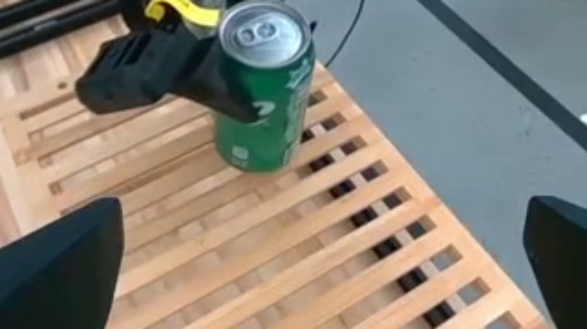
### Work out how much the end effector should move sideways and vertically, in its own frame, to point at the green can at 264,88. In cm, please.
1.8 cm left and 5.3 cm down

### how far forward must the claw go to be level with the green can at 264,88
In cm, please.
around 24.3 cm

